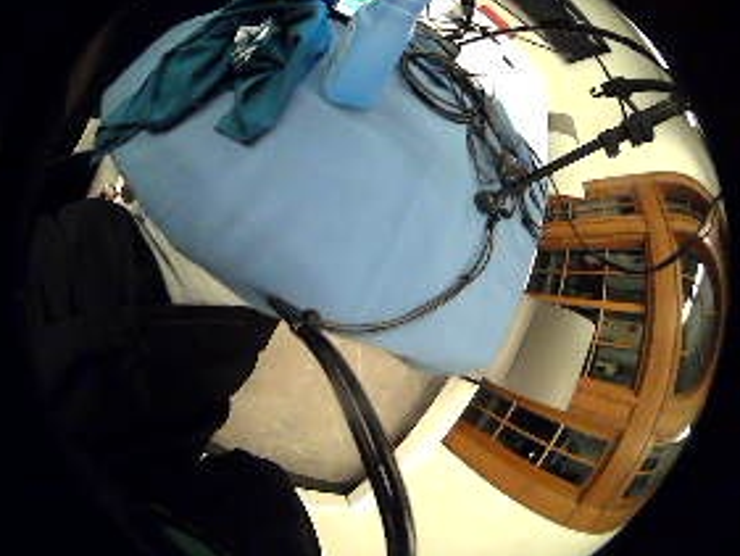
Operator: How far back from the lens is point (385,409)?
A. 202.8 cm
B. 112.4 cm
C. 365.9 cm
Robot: B
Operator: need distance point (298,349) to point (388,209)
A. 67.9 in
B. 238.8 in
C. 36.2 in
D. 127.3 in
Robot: C
